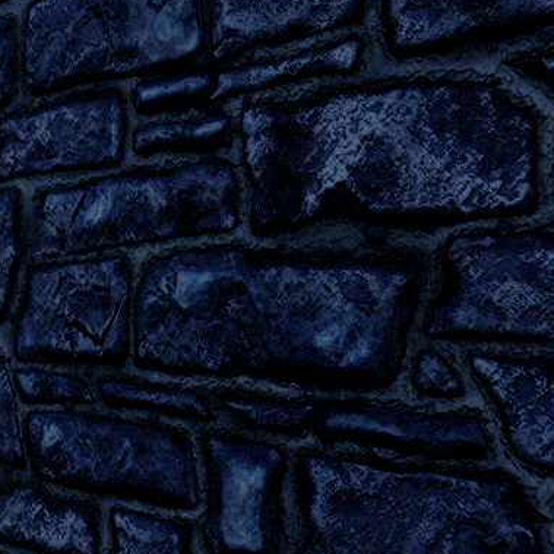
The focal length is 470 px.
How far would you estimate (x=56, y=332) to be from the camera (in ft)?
6.06

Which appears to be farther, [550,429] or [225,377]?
[225,377]

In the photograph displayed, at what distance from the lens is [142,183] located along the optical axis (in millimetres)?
1690

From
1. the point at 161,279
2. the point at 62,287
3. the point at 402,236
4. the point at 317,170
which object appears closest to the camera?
the point at 402,236

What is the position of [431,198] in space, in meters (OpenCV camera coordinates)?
(0.41, -0.21, 1.22)

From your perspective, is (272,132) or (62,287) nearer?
(272,132)

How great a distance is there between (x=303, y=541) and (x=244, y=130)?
4.13 ft

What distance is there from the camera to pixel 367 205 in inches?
51.4

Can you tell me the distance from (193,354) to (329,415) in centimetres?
50

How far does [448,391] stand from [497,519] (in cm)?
34

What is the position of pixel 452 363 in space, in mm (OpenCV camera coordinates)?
(458, 226, 1170)

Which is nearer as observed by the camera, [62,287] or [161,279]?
[161,279]

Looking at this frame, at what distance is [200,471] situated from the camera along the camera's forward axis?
4.94 ft

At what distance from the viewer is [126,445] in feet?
5.43

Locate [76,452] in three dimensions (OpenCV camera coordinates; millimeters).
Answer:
(-738, 659, 1763)

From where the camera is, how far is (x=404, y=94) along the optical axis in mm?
1279

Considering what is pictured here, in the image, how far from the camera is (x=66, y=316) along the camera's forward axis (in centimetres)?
183

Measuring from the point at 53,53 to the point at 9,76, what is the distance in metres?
0.26

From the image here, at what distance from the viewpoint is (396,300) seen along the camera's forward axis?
125 centimetres

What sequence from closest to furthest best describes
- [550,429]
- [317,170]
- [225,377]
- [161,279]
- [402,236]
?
[550,429] → [402,236] → [317,170] → [225,377] → [161,279]

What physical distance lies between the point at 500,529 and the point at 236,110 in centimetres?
141

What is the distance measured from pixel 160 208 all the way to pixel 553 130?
1.20 m

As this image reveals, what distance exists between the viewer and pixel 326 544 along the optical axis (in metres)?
1.29
